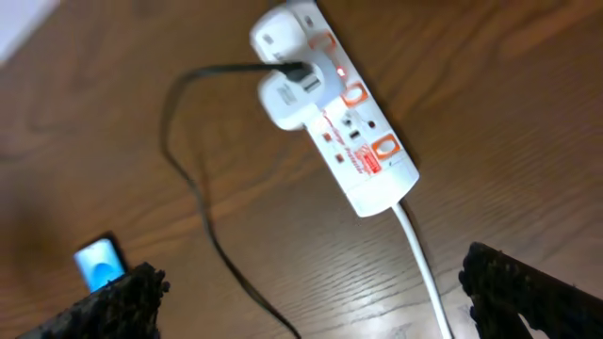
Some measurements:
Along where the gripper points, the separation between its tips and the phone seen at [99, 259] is 24 centimeters.
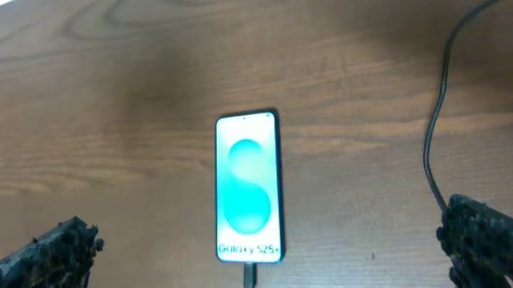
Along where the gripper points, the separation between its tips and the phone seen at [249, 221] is 22 centimeters.
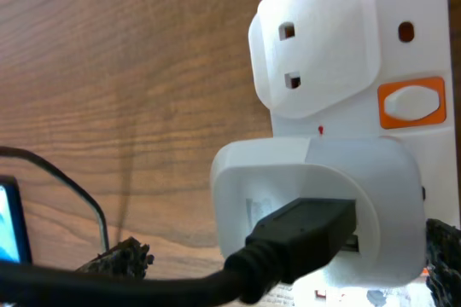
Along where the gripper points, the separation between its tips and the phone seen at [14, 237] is 15 centimeters.
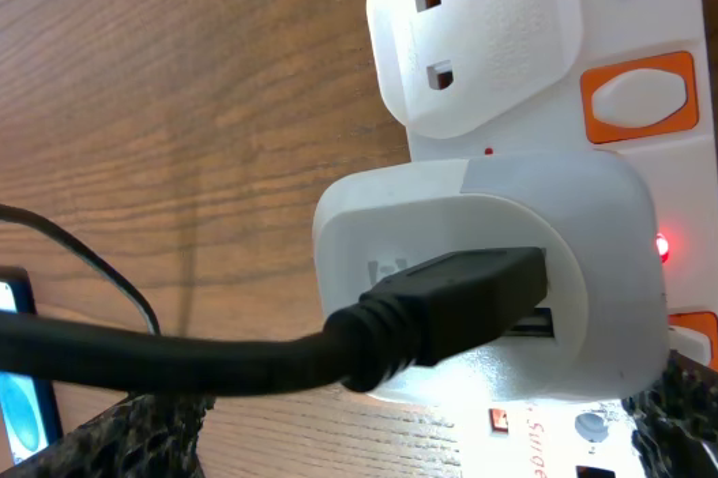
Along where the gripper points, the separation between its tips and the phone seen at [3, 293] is 18 centimeters.
